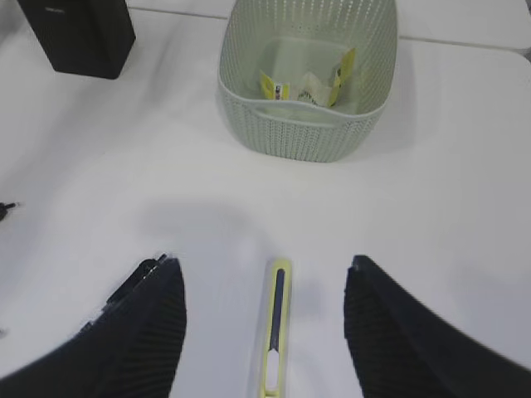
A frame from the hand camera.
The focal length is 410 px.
<question>Is the basket at (307, 124) left or right of the gripper, and by how much?</question>
<answer>Right by 4.1 centimeters</answer>
<question>For the TCP to reach the yellow knife at (275, 324), what translation is needed in the TCP frame?</question>
<answer>Right by 1.2 centimeters, down by 15.9 centimeters, forward by 14.4 centimeters</answer>
<question>Distance the end effector must still advance to draw level with the basket at (307, 124)?</question>
<answer>22.6 centimeters</answer>
